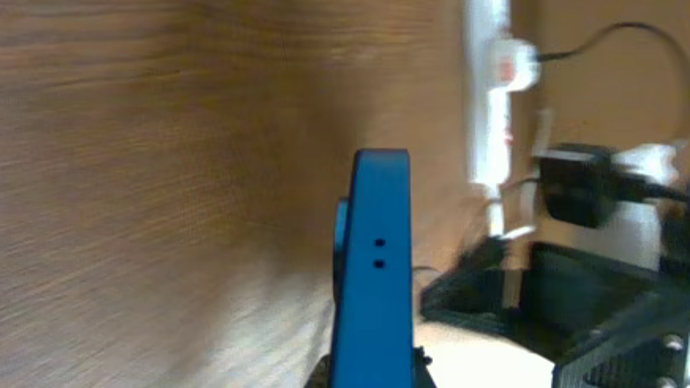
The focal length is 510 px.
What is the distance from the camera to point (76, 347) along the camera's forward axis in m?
0.180

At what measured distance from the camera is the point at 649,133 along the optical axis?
77.7 cm

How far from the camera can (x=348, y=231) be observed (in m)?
0.096

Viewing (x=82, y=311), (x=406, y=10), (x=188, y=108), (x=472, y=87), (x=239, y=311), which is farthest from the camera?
(x=472, y=87)

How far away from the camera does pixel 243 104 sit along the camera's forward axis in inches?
9.66

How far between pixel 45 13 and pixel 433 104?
32.6cm

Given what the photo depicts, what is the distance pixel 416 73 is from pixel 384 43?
59mm

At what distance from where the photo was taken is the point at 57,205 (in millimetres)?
173

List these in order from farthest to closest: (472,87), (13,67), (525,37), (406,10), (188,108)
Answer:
1. (525,37)
2. (472,87)
3. (406,10)
4. (188,108)
5. (13,67)

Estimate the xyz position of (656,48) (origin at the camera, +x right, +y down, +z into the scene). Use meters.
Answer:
(0.474, -0.223, 0.747)

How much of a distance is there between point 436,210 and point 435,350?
133 mm

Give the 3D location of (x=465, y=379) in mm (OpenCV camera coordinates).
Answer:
(133, 206, 556)

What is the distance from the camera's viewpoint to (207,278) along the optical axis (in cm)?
23.0

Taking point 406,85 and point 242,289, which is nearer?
point 242,289

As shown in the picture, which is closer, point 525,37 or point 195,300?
point 195,300

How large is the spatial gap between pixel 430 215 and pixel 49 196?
1.070ft

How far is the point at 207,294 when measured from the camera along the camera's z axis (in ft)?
0.757

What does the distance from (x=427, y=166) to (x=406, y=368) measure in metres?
0.374

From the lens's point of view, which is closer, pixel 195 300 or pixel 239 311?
pixel 195 300

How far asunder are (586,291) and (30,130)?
0.890ft

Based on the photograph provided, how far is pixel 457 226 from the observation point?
0.513 meters

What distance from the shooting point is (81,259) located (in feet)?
0.593

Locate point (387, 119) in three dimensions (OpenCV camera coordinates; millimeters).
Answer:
(31, -54, 371)
